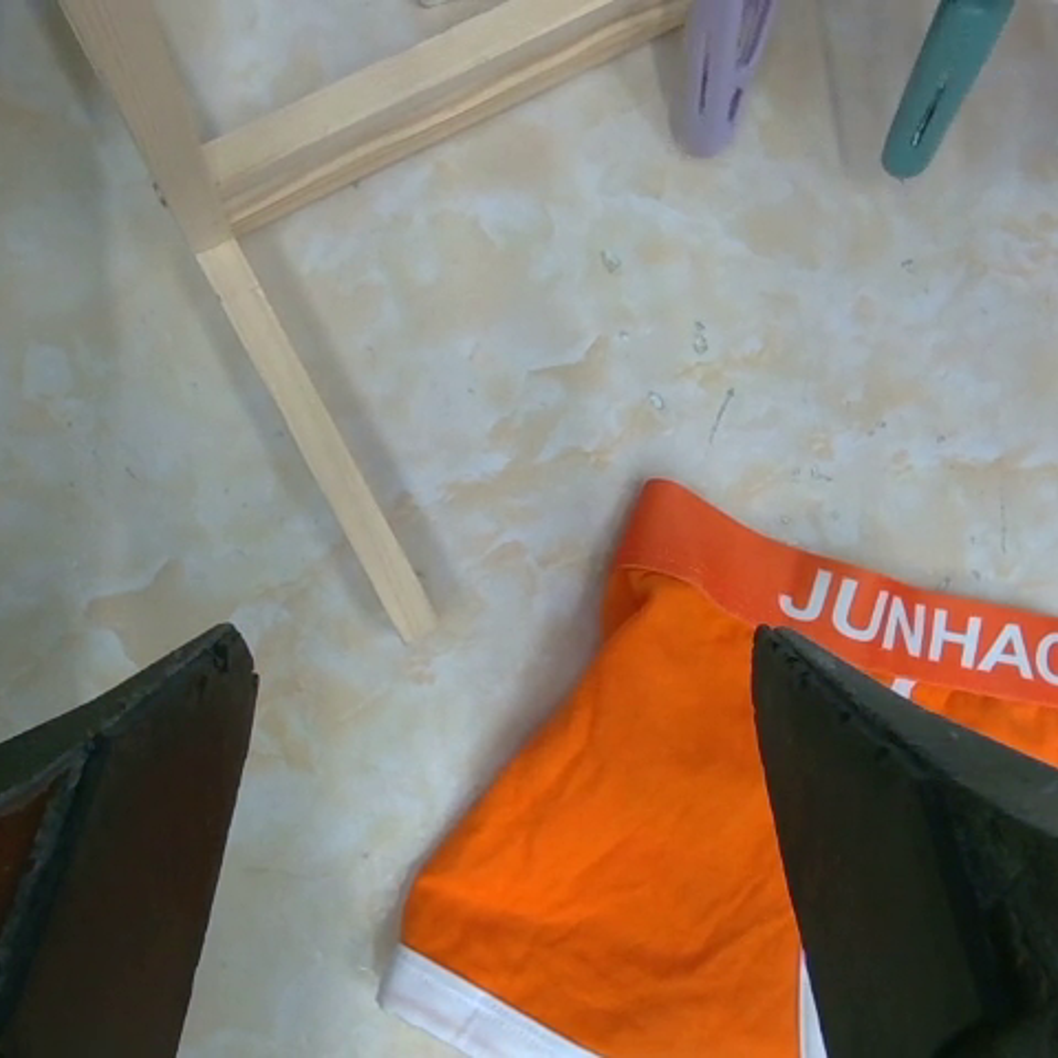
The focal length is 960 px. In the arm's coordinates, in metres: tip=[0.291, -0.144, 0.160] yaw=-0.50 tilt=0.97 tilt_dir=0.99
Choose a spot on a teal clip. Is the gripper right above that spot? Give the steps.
Teal clip: at (962, 45)
Spot straight below the gripper: (440, 634)
Error right in the image ~ 0.132 m
Error up in the image ~ 0.157 m
Image right, in the arm's axes = (cos(yaw), sin(yaw)) = (cos(-0.50), sin(-0.50)) = (0.878, -0.479)
Image up, in the arm's axes = (-sin(yaw), cos(yaw)) = (0.479, 0.878)
Move = error right * image right + error up * image up = 0.132 * (0.878, -0.479) + 0.157 * (0.479, 0.878) = (0.191, 0.075) m
Target = tip + move = (0.291, -0.144) + (0.191, 0.075) = (0.482, -0.069) m
Length of the move = sqrt(0.191**2 + 0.075**2) = 0.205 m
Lined up (within 0.02 m)? 0.205 >= 0.02, so no
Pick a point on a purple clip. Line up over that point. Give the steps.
Purple clip: at (708, 131)
Spot straight below the gripper: (440, 634)
Error right in the image ~ 0.082 m
Error up in the image ~ 0.160 m
Image right, in the arm's axes = (cos(yaw), sin(yaw)) = (cos(-0.50), sin(-0.50)) = (0.878, -0.479)
Image up, in the arm's axes = (-sin(yaw), cos(yaw)) = (0.479, 0.878)
Move = error right * image right + error up * image up = 0.082 * (0.878, -0.479) + 0.160 * (0.479, 0.878) = (0.149, 0.101) m
Target = tip + move = (0.291, -0.144) + (0.149, 0.101) = (0.440, -0.043) m
Length of the move = sqrt(0.149**2 + 0.101**2) = 0.180 m
Lined up before moving (within 0.02 m)? 0.180 >= 0.02, so no
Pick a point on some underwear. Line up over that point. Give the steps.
Underwear: at (598, 924)
Spot straight below the gripper: (440, 634)
Error right in the image ~ 0.049 m
Error up in the image ~ -0.087 m
Image right, in the arm's axes = (cos(yaw), sin(yaw)) = (cos(-0.50), sin(-0.50)) = (0.878, -0.479)
Image up, in the arm's axes = (-sin(yaw), cos(yaw)) = (0.479, 0.878)
Move = error right * image right + error up * image up = 0.049 * (0.878, -0.479) + (-0.087) * (0.479, 0.878) = (0.001, -0.100) m
Target = tip + move = (0.291, -0.144) + (0.001, -0.100) = (0.292, -0.244) m
Length of the move = sqrt(0.001**2 + (-0.100)**2) = 0.100 m
Lined up before moving (within 0.02 m)? 0.100 >= 0.02, so no
